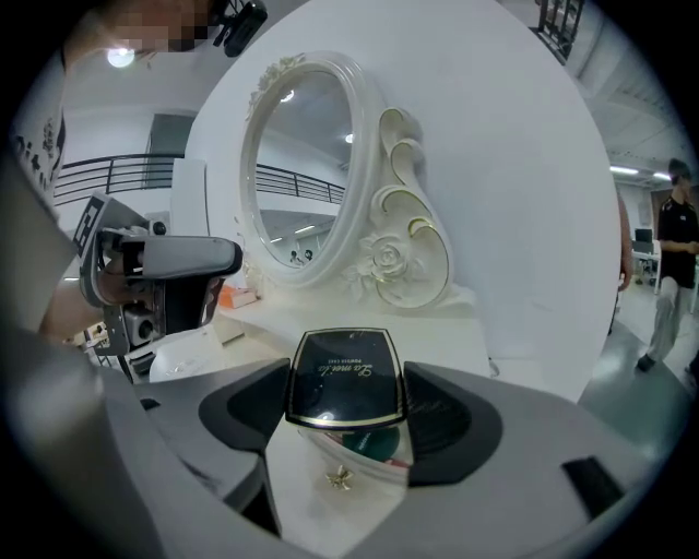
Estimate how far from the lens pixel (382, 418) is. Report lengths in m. 0.078
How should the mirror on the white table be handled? Gently, so the glass doesn't break
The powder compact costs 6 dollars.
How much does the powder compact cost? 6 dollars
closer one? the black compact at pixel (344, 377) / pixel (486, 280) black compact at pixel (344, 377)
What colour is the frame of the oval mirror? White with gold accents
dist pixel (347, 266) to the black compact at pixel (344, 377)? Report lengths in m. 0.205
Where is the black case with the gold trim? It is between the two jaws of the gripper.
